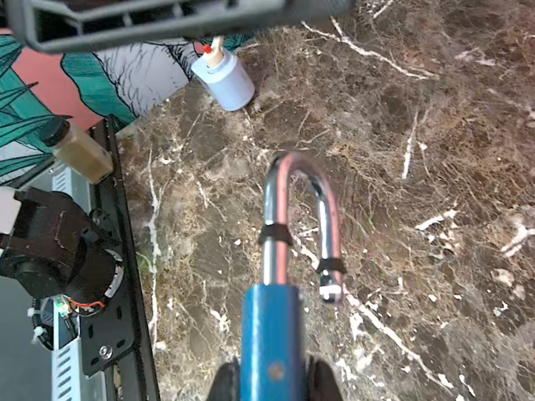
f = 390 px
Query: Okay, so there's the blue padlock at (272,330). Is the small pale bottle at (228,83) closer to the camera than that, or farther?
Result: Farther.
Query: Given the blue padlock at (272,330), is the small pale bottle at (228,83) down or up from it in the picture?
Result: Up.
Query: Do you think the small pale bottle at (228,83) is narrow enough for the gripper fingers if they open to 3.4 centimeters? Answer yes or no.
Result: No.
